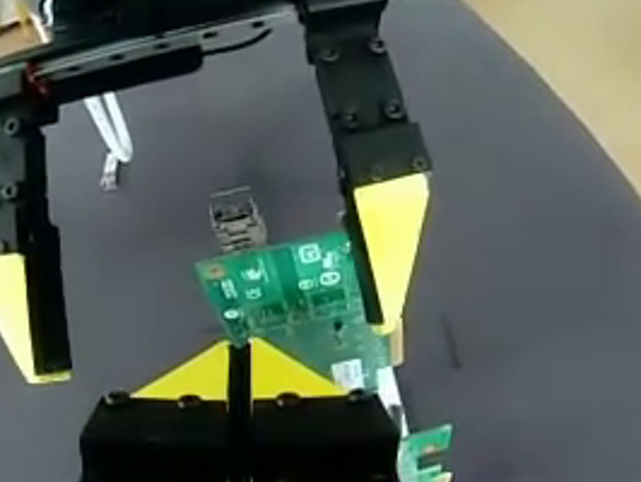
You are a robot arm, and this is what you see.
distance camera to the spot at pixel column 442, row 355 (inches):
11.4
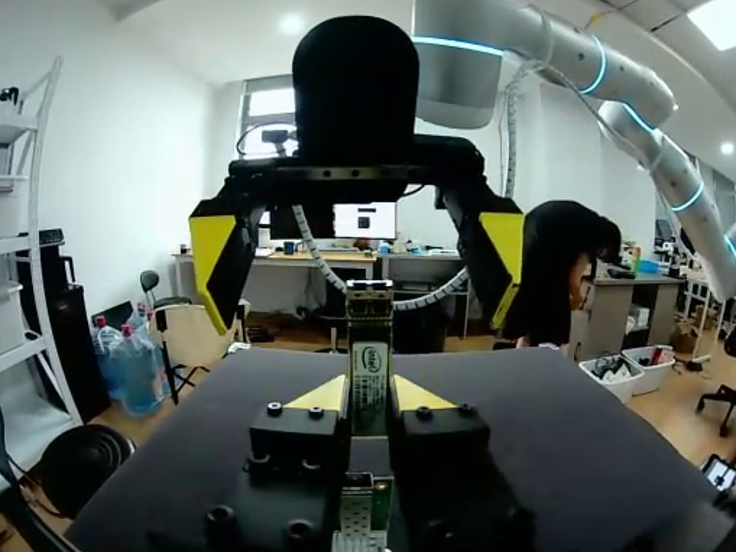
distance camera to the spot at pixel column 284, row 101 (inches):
113.3
